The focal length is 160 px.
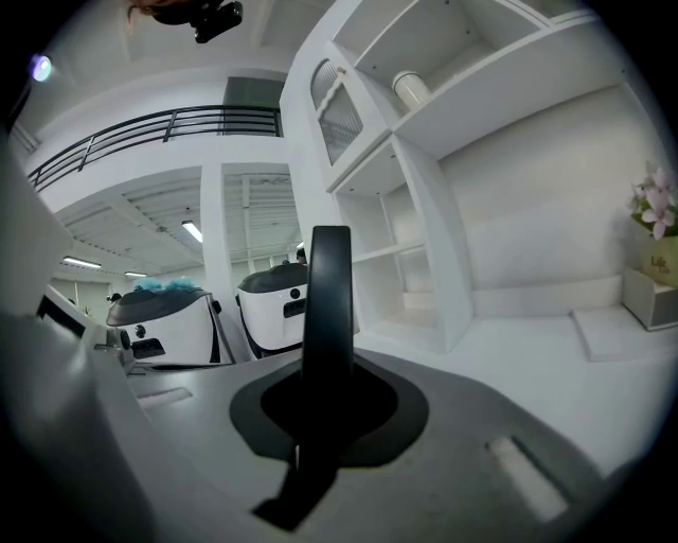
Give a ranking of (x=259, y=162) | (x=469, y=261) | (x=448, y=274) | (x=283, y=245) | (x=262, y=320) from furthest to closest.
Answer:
(x=283, y=245) → (x=259, y=162) → (x=262, y=320) → (x=469, y=261) → (x=448, y=274)

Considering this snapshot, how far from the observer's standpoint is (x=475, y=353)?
0.792 ft

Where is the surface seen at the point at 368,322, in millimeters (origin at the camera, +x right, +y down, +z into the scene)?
(107, 179, 508)

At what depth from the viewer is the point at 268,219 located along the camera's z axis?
3465 millimetres

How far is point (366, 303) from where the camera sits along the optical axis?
51.3 centimetres

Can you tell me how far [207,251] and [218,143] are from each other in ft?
4.162

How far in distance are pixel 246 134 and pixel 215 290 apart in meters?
2.048

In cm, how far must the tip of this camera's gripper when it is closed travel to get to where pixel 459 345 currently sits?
36.3

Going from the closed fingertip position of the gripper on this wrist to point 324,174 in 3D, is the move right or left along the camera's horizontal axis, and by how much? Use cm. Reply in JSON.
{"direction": "left", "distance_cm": 3.1}

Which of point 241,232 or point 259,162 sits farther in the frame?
point 241,232

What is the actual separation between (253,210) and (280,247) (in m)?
2.267

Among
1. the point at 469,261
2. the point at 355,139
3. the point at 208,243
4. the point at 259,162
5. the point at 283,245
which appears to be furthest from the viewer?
the point at 283,245

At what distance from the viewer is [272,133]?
177.2cm

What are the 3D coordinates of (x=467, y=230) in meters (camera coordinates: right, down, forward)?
(0.400, -0.116, 0.397)

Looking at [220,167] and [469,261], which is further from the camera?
[220,167]

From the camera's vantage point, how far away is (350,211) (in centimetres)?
52.8

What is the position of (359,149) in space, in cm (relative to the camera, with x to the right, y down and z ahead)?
(6.2, -30.7, 35.1)

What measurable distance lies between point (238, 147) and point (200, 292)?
5.518 feet

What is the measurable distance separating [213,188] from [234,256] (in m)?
3.676

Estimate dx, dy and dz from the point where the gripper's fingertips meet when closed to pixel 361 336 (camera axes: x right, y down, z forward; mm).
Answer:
(91, 164, 379)

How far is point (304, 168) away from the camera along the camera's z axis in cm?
128.8

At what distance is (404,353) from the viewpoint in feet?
1.096

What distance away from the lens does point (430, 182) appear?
1.061ft

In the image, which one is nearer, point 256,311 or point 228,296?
point 256,311

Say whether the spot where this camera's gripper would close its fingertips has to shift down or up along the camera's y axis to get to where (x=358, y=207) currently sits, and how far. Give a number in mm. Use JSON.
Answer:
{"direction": "up", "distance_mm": 274}

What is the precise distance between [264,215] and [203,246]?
230.4 cm

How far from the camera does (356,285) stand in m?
0.502
